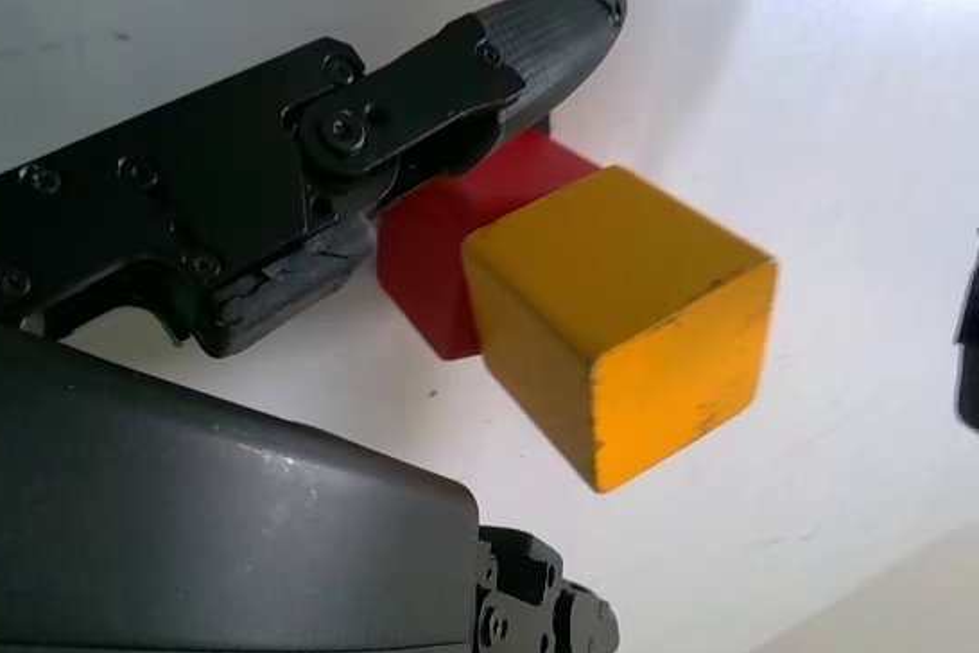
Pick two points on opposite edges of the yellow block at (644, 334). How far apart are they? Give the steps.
Physical size ≈ 6.5 cm
Opposite edges: (557, 190), (704, 434)
Apparent size = sqrt((704 - 557)^2 + (434 - 190)^2) = 285 px
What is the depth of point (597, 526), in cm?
37.9
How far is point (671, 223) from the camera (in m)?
0.15
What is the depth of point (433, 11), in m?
0.18
